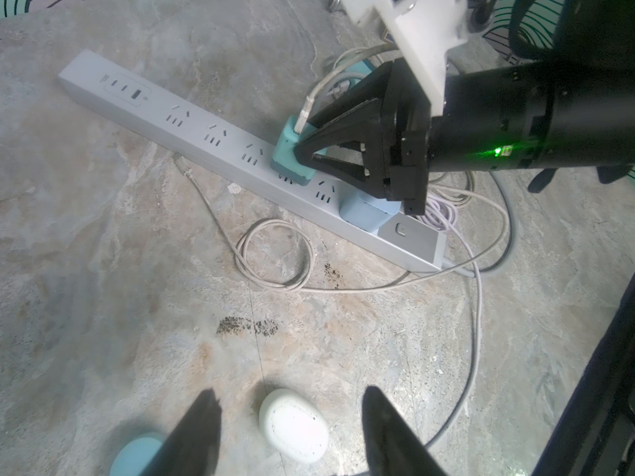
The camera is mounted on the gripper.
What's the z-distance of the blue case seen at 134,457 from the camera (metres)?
Estimated at 0.183 m.
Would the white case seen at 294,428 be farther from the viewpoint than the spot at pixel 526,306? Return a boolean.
false
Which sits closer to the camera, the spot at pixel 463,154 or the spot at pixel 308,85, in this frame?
Closer: the spot at pixel 463,154
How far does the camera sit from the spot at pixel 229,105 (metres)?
Depth: 0.331 m.
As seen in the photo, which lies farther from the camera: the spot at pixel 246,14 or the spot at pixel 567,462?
The spot at pixel 246,14 is farther.
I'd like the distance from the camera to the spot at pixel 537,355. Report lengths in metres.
Close to 0.335 m.
